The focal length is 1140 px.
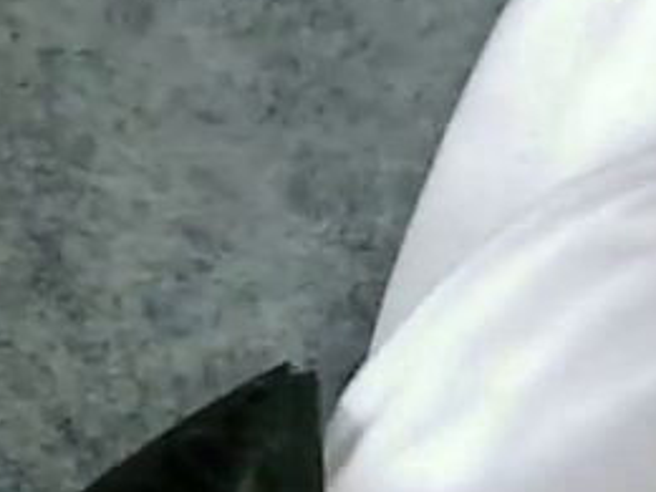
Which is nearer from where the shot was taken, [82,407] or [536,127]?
[536,127]

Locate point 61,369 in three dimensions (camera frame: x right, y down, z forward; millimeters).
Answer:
(-32, 15, 139)

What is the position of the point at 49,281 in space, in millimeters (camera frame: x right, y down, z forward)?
(-32, 4, 133)

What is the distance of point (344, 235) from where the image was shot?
127 mm

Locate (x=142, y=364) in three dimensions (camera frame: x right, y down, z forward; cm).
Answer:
(-2.2, 1.4, 13.7)

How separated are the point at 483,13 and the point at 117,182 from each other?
4.4 cm

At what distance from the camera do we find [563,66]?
111 mm

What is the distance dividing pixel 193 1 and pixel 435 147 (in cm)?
2.9

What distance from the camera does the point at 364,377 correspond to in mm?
130

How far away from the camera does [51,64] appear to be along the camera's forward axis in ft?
0.40

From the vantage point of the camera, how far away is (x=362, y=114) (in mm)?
120

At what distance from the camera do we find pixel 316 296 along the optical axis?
0.13 m

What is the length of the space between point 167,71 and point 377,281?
3.3 cm

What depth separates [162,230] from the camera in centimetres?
12.9

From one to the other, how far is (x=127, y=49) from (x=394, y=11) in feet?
0.09

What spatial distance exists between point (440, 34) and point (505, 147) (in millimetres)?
13

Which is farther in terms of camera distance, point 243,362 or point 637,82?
point 243,362

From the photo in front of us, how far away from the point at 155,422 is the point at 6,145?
0.04 meters

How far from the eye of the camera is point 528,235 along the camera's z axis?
0.392 ft

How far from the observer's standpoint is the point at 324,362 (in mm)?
134
